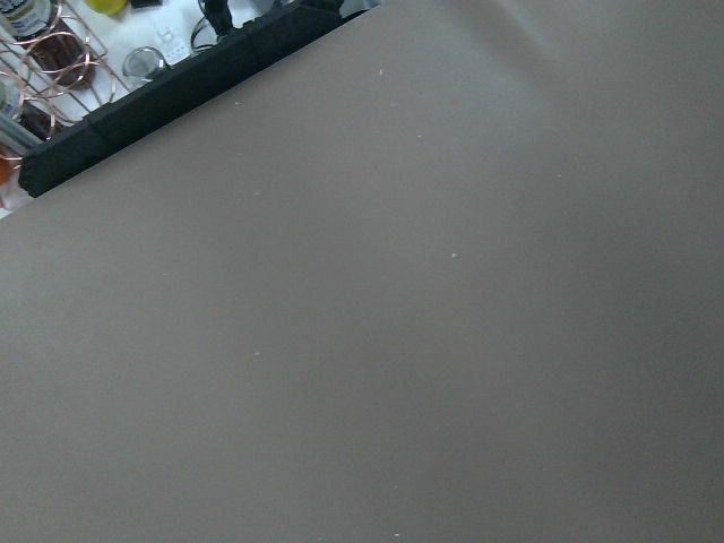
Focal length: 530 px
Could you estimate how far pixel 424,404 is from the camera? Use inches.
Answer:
That's 19.2 inches.
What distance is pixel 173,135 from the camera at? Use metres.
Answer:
That's 0.589 metres.
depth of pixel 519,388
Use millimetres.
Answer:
482 millimetres from the camera.
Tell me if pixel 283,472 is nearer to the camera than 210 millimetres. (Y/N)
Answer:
N
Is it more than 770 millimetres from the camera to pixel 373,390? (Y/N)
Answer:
N
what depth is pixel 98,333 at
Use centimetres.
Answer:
About 54.0 centimetres.
